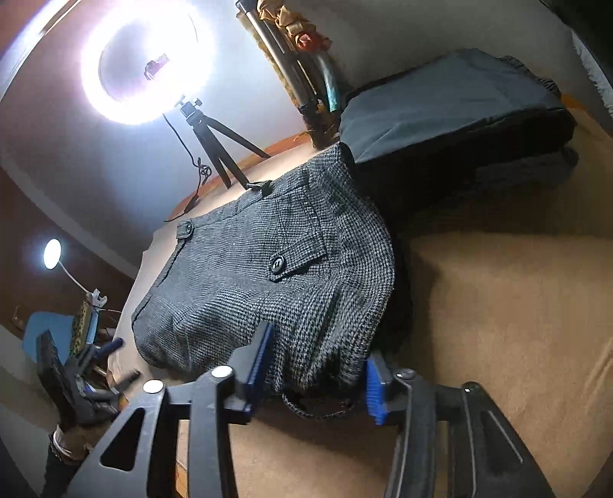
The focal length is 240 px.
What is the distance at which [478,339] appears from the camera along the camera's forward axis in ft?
0.392

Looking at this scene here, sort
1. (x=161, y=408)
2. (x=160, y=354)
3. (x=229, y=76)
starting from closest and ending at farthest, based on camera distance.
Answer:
(x=161, y=408) < (x=160, y=354) < (x=229, y=76)

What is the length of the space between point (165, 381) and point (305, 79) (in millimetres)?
473

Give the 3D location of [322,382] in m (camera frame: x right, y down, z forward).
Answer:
(0.007, 0.061, 0.111)

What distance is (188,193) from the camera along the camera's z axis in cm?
61.5

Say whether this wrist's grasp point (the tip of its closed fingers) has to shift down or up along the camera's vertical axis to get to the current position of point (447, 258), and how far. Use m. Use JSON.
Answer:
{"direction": "up", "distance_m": 0.041}

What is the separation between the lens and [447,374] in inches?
4.71

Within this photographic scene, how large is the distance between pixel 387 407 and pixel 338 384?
0.140ft

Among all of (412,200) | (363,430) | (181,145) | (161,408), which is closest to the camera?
(161,408)

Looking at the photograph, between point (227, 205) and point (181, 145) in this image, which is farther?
point (181, 145)

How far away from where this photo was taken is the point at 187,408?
0.064 m

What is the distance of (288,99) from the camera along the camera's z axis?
0.357 meters

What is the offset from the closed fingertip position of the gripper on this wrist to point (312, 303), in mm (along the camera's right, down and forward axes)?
(1, -14, 3)

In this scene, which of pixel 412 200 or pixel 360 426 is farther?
pixel 412 200

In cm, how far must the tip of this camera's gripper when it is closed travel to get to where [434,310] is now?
8.8

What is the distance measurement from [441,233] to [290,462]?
21.8cm

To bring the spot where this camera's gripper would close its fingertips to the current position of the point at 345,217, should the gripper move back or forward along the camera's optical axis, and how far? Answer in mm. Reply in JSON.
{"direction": "forward", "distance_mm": 41}

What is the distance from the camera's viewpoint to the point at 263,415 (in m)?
0.171

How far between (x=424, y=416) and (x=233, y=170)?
1.408ft

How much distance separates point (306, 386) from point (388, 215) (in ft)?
0.496

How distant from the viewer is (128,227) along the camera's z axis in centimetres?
84.7

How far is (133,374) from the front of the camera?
31.2 centimetres

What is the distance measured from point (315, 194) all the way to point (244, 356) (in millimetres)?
144

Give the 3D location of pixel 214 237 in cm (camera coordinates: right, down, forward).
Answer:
(-13.1, -3.7, 31.3)

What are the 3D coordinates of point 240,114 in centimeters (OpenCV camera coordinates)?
(-13.7, -30.1, 39.4)

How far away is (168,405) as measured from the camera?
0.061m
